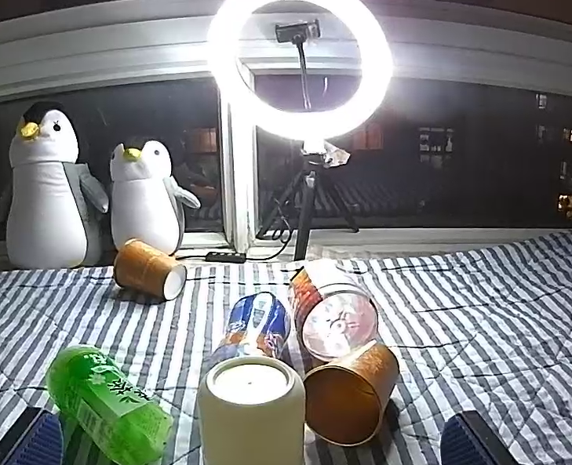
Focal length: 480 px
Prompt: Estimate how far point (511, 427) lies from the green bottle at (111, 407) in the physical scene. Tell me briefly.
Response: Estimated: 14.0 inches.

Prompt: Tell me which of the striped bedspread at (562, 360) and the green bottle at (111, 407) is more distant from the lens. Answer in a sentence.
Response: It would be the striped bedspread.

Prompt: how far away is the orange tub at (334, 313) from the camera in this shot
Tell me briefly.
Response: About 19.7 inches.

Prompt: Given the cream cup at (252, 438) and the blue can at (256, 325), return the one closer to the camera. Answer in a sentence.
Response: The cream cup is nearer.

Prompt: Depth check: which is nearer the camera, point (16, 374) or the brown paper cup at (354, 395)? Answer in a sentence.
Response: Pretty sure it's the brown paper cup at (354, 395).

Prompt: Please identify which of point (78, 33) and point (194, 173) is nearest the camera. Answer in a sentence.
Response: Point (78, 33) is the nearer one.

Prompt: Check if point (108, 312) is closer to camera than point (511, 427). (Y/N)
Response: N

